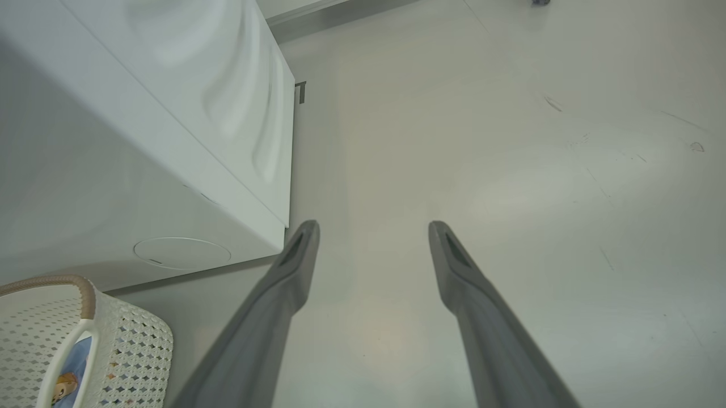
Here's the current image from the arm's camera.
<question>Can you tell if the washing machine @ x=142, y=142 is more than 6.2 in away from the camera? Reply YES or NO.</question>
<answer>YES</answer>
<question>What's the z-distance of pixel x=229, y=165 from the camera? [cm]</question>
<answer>32.2 cm</answer>
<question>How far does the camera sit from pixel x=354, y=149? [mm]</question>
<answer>527 mm</answer>
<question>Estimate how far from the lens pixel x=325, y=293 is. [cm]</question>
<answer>38.3 cm</answer>
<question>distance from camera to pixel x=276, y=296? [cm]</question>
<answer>7.8 cm</answer>
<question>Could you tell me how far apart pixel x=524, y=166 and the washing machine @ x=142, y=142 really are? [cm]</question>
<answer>45.4 cm</answer>
